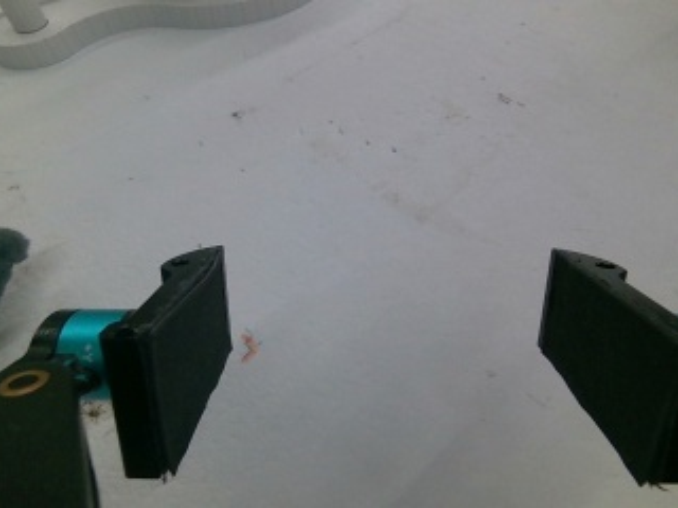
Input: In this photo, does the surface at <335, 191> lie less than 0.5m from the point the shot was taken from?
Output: yes
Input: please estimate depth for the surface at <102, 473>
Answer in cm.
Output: Somewhere near 14.4cm.
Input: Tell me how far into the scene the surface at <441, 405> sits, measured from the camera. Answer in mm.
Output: About 156mm from the camera.
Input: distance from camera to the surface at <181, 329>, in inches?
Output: The surface at <181, 329> sits about 3.1in away.
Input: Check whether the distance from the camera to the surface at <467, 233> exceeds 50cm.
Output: no
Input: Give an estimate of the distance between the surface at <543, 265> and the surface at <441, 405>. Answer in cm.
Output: Around 7.4cm.
